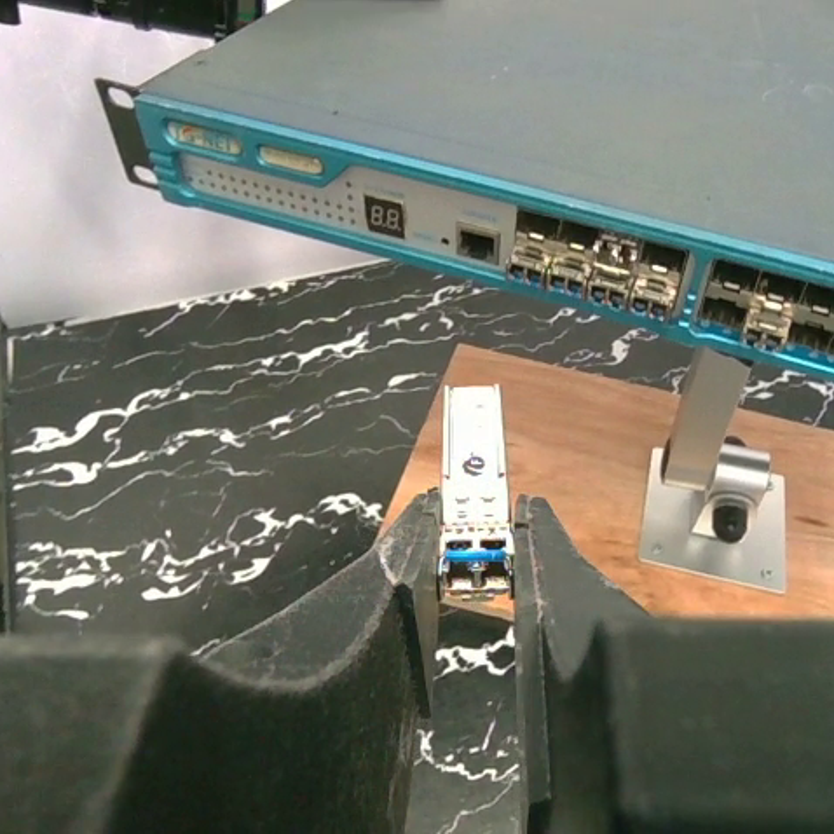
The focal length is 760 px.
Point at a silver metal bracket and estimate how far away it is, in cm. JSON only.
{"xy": [714, 503], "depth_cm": 48.6}
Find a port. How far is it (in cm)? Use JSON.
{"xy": [477, 241], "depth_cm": 26.5}
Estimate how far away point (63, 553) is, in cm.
48.5
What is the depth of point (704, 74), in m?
0.310
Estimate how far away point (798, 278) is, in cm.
22.7
